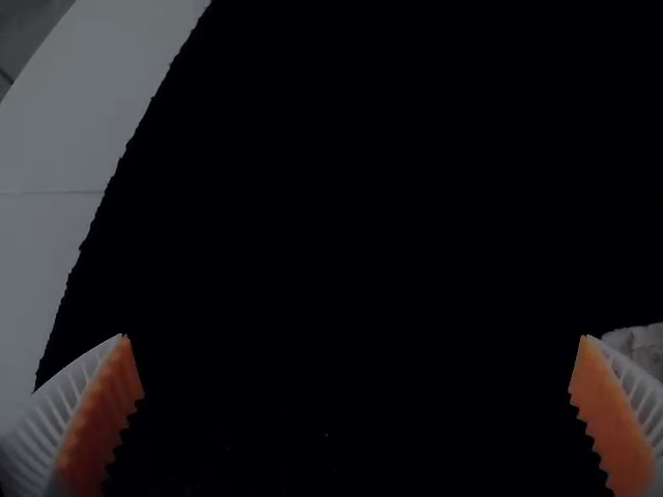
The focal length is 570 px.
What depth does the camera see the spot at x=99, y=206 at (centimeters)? approximately 29.8cm
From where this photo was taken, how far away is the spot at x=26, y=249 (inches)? approximately 12.1in
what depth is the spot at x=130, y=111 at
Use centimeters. approximately 36.2cm
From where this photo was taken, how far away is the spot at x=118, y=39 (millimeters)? approximately 419mm
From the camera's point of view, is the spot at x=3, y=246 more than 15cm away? yes
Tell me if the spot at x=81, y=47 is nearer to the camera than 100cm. yes
